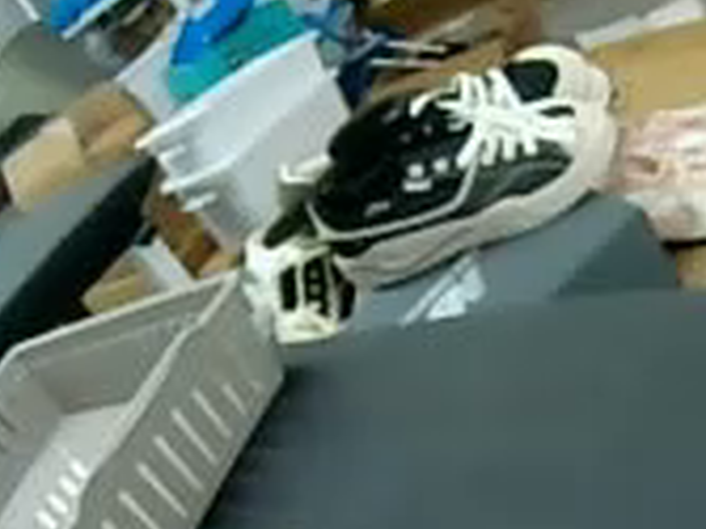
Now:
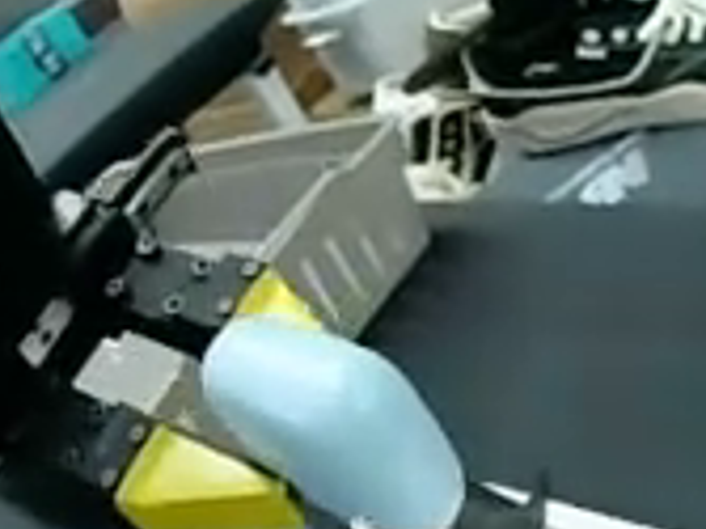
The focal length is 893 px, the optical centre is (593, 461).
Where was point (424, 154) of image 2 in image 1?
[293, 301]
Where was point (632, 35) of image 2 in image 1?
[452, 164]
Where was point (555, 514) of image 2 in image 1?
out of view
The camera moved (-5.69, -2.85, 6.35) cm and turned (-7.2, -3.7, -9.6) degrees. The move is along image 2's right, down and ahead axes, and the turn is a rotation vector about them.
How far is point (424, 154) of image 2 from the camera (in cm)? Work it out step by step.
Same point in image 1: (293, 301)
Lens distortion: too large to triangulate
Depth ≈ 88.5 cm
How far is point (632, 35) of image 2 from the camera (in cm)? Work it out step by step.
Same point in image 1: (452, 164)
Lens distortion: too large to triangulate
Depth ≈ 67.6 cm
